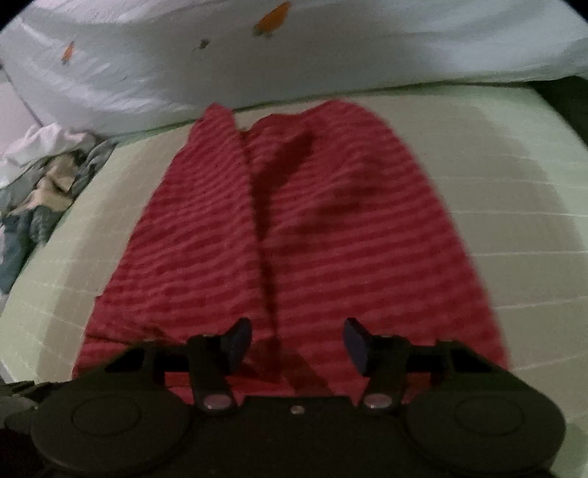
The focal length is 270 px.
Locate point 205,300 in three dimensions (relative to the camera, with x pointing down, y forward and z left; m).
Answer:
(0.037, 0.219, 0.077)

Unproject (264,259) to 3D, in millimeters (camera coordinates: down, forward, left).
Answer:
(2, 227, 28)

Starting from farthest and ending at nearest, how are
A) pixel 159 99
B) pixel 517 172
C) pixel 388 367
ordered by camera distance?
pixel 159 99 → pixel 517 172 → pixel 388 367

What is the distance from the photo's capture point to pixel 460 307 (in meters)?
0.17

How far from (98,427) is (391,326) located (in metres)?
0.17

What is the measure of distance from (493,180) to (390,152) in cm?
11.9

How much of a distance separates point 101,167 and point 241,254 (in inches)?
22.39

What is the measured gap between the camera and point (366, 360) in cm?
8.8

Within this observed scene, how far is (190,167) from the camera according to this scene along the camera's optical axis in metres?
0.34

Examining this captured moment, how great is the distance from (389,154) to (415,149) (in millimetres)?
52

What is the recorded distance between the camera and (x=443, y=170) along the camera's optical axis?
9.99 inches

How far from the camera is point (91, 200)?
434mm

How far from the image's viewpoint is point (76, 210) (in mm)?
440

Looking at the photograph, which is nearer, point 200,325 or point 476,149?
point 200,325

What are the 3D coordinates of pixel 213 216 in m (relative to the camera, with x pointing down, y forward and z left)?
(-0.041, 0.268, 0.086)

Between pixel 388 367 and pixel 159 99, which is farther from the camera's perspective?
pixel 159 99

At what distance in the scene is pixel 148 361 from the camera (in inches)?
2.84

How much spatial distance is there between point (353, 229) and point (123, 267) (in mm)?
250

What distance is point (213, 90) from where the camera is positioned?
39.5 centimetres

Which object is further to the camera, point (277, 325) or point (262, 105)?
point (262, 105)

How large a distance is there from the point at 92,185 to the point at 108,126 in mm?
141

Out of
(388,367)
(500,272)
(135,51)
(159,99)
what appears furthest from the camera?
(159,99)

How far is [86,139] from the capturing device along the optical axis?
49.8 centimetres
